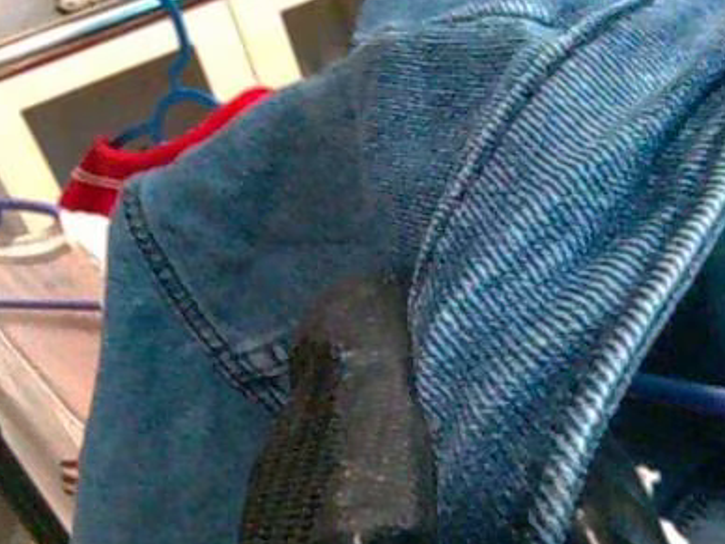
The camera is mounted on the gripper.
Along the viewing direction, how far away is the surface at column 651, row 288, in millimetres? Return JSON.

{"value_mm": 67}

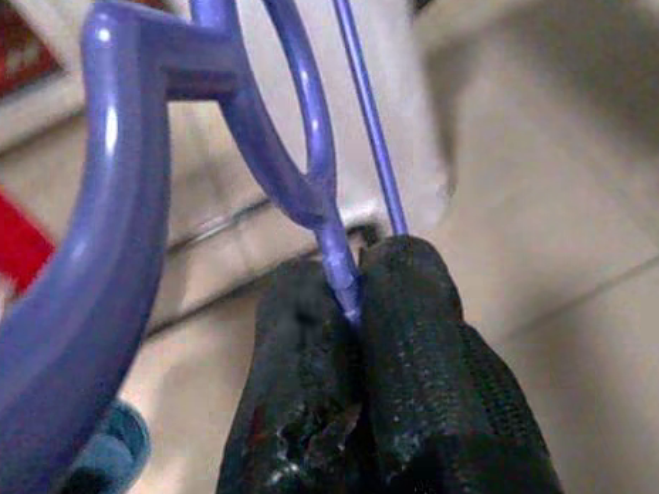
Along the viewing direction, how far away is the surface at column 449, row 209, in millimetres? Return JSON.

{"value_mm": 843}

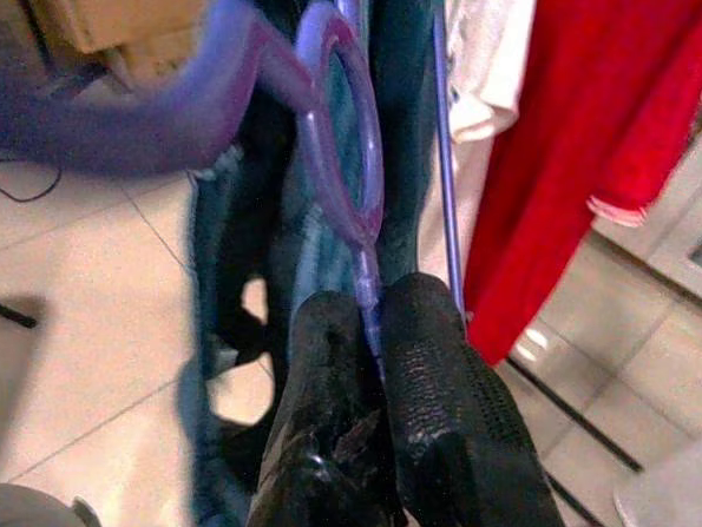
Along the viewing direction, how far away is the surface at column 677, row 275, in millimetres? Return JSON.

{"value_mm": 1058}

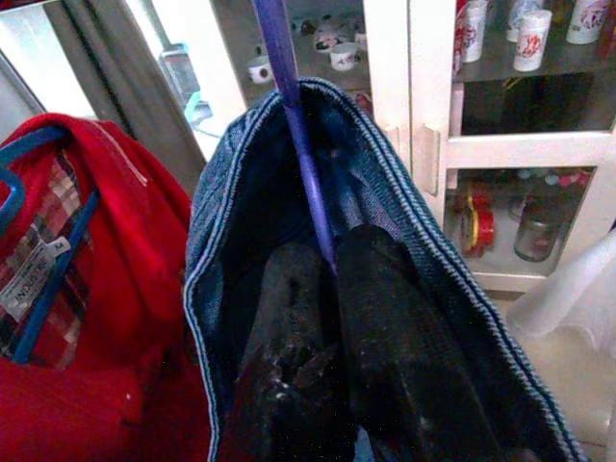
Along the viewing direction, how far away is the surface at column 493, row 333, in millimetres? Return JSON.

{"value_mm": 76}

